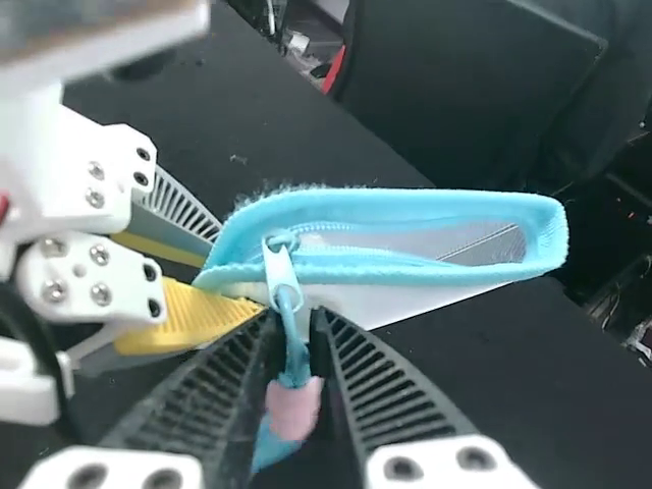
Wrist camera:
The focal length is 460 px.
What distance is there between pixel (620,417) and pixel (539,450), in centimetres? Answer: Straight line: 9.6cm.
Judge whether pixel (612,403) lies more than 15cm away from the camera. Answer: yes
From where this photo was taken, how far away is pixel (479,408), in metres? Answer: About 0.331m from the camera.
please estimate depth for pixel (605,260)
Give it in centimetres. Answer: Pixel (605,260) sits about 134.7cm away.
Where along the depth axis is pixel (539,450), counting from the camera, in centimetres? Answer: About 32.5cm from the camera.
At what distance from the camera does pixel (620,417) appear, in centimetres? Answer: 36.9cm.
